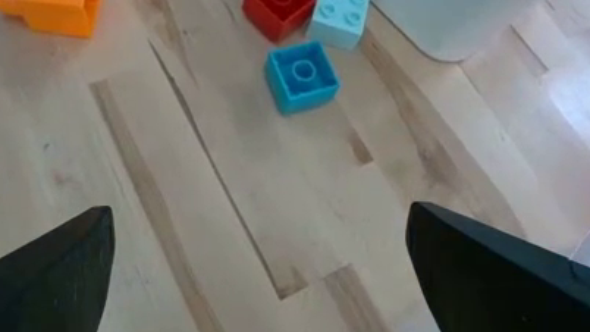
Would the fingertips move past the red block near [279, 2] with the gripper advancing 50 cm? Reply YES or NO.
YES.
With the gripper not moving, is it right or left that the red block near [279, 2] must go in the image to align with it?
left
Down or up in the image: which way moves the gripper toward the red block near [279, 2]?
up
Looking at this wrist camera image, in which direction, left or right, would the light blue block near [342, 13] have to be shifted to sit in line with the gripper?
left
